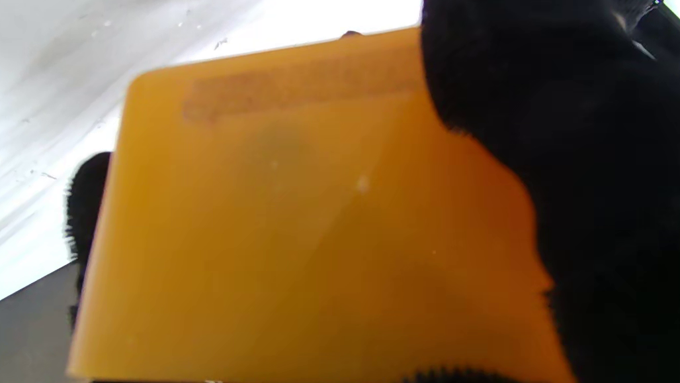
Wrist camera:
Could you estimate how far point <307, 13> is from the camera? (Unit: millimetres) Roughly is fine. Number only.
=> 338
Let me know the depth of point <10, 243>. (Unit: millimetres) Roughly is fine. Number only.
=> 327
Of the two, point <233, 2> and point <75, 24>, which one is farther back?
=> point <233, 2>
